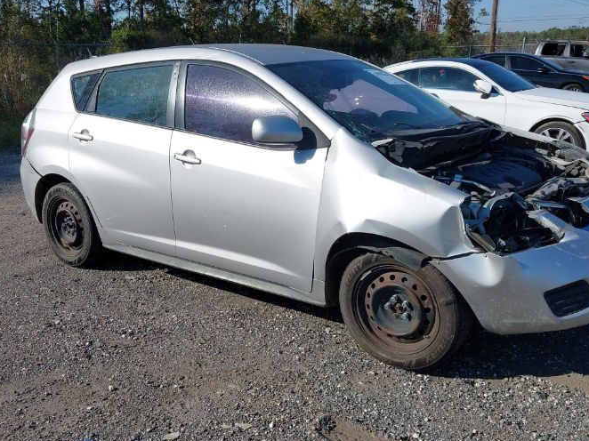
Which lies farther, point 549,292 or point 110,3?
point 110,3

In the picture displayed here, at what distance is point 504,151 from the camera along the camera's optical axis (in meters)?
4.52

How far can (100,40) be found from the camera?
23.0 metres

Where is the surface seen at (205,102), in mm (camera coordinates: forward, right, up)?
(4291, -610, 804)

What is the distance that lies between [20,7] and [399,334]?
23184mm

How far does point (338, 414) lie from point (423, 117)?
2252mm

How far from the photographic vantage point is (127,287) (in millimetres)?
4922

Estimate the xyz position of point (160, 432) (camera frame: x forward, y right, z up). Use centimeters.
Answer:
(307, -66, -104)

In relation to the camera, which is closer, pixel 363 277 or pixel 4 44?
pixel 363 277

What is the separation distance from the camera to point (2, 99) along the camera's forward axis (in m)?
13.4

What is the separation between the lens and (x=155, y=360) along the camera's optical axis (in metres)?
3.79

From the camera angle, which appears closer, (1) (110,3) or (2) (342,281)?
(2) (342,281)

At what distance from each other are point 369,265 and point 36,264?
3258 mm

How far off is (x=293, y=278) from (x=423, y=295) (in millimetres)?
849

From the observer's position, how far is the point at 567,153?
465cm

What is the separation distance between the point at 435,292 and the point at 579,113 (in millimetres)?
6599

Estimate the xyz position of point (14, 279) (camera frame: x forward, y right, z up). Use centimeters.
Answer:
(511, -229, -48)

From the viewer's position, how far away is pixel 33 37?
21.5 m

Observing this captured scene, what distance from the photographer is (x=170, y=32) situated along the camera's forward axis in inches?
995

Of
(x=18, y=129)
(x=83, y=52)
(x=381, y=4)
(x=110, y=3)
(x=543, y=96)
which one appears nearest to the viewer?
(x=543, y=96)

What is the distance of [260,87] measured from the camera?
4.06 meters

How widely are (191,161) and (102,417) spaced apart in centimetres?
174

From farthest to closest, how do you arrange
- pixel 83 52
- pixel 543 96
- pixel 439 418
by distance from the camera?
1. pixel 83 52
2. pixel 543 96
3. pixel 439 418
